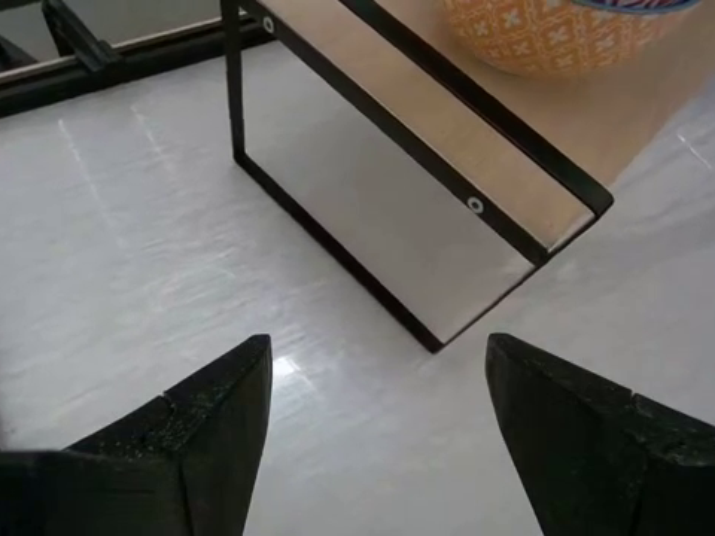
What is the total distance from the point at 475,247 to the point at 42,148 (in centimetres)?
32.1

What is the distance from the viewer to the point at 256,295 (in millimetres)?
316

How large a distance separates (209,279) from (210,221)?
4.4 cm

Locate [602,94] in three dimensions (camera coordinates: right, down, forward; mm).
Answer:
(119, -85, 241)

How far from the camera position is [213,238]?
0.327 m

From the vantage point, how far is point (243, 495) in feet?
0.273

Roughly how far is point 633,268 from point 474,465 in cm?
20.8

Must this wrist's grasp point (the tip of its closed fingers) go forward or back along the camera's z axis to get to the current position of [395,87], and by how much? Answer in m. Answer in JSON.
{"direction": "forward", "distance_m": 0.102}

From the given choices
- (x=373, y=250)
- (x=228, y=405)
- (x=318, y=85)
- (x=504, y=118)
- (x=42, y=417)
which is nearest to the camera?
(x=228, y=405)

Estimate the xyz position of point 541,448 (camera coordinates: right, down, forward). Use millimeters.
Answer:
(32, 31, 84)

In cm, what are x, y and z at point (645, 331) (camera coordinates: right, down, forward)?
(21.2, 4.7, 36.3)

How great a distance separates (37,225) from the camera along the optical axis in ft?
1.009

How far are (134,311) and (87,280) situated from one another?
38mm

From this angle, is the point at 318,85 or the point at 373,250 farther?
the point at 318,85

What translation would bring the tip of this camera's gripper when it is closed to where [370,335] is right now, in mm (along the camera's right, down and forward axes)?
(3, 24, 210)

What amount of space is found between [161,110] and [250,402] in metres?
0.342

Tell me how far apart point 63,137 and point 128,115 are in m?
0.049

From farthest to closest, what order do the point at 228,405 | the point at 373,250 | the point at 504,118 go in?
1. the point at 373,250
2. the point at 504,118
3. the point at 228,405

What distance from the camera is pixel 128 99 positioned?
364 millimetres

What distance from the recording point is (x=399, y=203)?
36.5cm

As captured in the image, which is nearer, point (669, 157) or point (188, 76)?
point (188, 76)

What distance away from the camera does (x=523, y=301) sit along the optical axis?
0.354 meters

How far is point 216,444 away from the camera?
0.069 metres

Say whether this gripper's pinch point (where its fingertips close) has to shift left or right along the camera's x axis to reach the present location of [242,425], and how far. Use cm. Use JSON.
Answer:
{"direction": "left", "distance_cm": 2.5}

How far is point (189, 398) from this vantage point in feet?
0.237

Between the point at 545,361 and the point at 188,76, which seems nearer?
the point at 545,361

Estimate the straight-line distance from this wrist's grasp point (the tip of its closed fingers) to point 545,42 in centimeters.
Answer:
17.2
